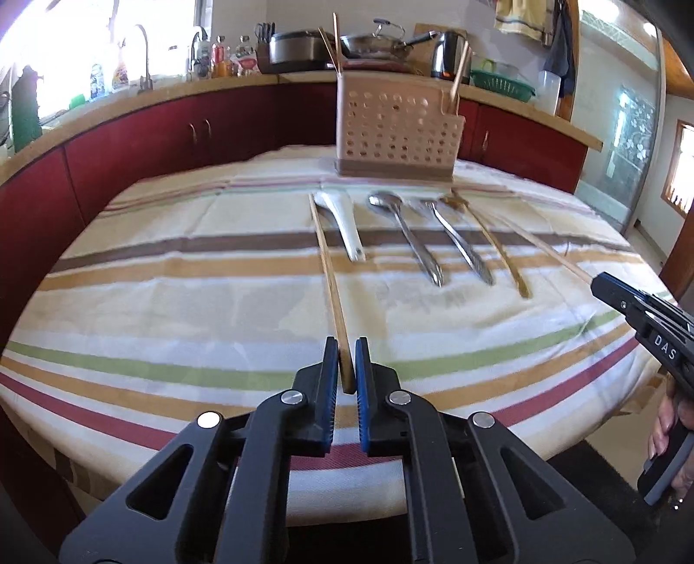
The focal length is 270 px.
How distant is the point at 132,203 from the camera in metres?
0.301

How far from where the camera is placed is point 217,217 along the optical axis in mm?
257

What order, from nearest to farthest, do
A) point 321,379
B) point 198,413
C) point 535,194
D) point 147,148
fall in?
point 321,379 < point 198,413 < point 535,194 < point 147,148

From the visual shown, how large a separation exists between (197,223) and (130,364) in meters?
0.172

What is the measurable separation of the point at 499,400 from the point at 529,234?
24.1 cm

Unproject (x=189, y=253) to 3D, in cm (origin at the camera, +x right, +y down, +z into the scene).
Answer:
(-14.1, -2.4, 20.9)

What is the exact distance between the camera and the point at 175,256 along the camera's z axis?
0.673 ft

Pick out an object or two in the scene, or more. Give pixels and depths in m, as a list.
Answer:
- round table (174, 303): 0.165 m
- white ceramic spoon (343, 221): 0.236 m
- steel spoon (408, 234): 0.239 m
- wooden chopstick (328, 269): 0.198 m
- beige perforated utensil basket (397, 130): 0.319 m
- steel fork (460, 243): 0.234 m

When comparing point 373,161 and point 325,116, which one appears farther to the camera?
point 325,116

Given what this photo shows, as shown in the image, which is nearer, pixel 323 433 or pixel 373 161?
pixel 323 433

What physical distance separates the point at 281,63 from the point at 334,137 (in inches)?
18.50

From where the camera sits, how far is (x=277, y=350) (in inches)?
5.73

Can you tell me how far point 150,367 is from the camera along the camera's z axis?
4.90 inches

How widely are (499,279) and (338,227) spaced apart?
0.504 ft

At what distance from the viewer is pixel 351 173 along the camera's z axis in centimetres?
36.1

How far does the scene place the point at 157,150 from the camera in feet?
1.651

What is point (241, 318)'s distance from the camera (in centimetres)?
16.1

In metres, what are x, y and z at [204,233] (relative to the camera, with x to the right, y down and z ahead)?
(-0.140, -0.045, 0.233)
